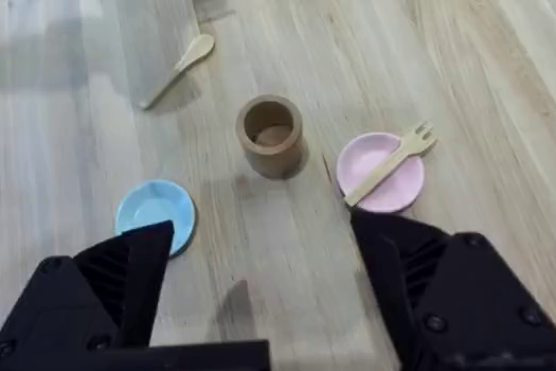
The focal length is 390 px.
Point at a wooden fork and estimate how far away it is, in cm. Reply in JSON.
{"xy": [418, 141], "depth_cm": 35.9}
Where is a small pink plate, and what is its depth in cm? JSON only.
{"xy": [372, 146], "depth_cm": 37.5}
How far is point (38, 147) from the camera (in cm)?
42.4
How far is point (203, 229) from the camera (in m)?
0.376
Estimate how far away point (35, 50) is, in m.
0.465
